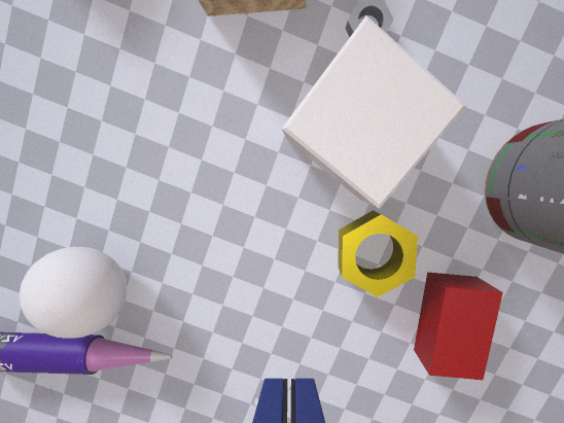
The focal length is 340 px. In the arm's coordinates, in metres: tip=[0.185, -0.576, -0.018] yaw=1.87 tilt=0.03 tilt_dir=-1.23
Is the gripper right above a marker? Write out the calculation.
Marker: at (51, 353)
Spot straight below the gripper: (294, 313)
Error right in the image ≈ -0.113 m
Error up in the image ≈ -0.016 m
Image right, in the arm's axes = (cos(yaw), sin(yaw)) = (cos(1.87), sin(1.87)) = (-0.295, 0.956)
Image up, in the arm's axes = (-sin(yaw), cos(yaw)) = (-0.956, -0.295)
Move = error right × image right + error up × image up = -0.113 × (-0.295, 0.956) + (-0.016) × (-0.956, -0.295) = (0.049, -0.103) m
Target = tip + move = (0.185, -0.576) + (0.049, -0.103) = (0.234, -0.679) m
Length of the move = √(0.049² + (-0.103)²) = 0.114 m
Lined up (within 0.02 m)? 0.114 ≥ 0.02, so no
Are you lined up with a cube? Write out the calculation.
Cube: at (372, 115)
Spot straight below the gripper: (294, 313)
Error right in the image ≈ 0.026 m
Error up in the image ≈ 0.088 m
Image right, in the arm's axes = (cos(yaw), sin(yaw)) = (cos(1.87), sin(1.87)) = (-0.295, 0.956)
Image up, in the arm's axes = (-sin(yaw), cos(yaw)) = (-0.956, -0.295)
Move = error right × image right + error up × image up = 0.026 × (-0.295, 0.956) + 0.088 × (-0.956, -0.295) = (-0.092, -0.001) m
Target = tip + move = (0.185, -0.576) + (-0.092, -0.001) = (0.093, -0.577) m
Length of the move = √((-0.092)² + (-0.001)²) = 0.092 m
Lined up (within 0.02 m)? 0.092 ≥ 0.02, so no
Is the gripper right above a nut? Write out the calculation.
Nut: at (391, 269)
Spot straight below the gripper: (294, 313)
Error right in the image ≈ 0.045 m
Error up in the image ≈ 0.027 m
Image right, in the arm's axes = (cos(yaw), sin(yaw)) = (cos(1.87), sin(1.87)) = (-0.295, 0.956)
Image up, in the arm's axes = (-sin(yaw), cos(yaw)) = (-0.956, -0.295)
Move = error right × image right + error up × image up = 0.045 × (-0.295, 0.956) + 0.027 × (-0.956, -0.295) = (-0.039, 0.035) m
Target = tip + move = (0.185, -0.576) + (-0.039, 0.035) = (0.146, -0.541) m
Length of the move = √((-0.039)² + 0.035²) = 0.052 m
Lined up (within 0.02 m)? 0.052 ≥ 0.02, so no
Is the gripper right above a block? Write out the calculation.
Block: at (456, 325)
Spot straight below the gripper: (294, 313)
Error right in the image ≈ 0.072 m
Error up in the image ≈ 0.005 m (measured in the arm's xy plane; from this camera angle, the point appears below the landing spot)
Image right, in the arm's axes = (cos(yaw), sin(yaw)) = (cos(1.87), sin(1.87)) = (-0.295, 0.956)
Image up, in the arm's axes = (-sin(yaw), cos(yaw)) = (-0.956, -0.295)
Move = error right × image right + error up × image up = 0.072 × (-0.295, 0.956) + 0.005 × (-0.956, -0.295) = (-0.026, 0.067) m
Target = tip + move = (0.185, -0.576) + (-0.026, 0.067) = (0.159, -0.509) m
Length of the move = √((-0.026)² + 0.067²) = 0.072 m
Lined up (within 0.02 m)? 0.072 ≥ 0.02, so no
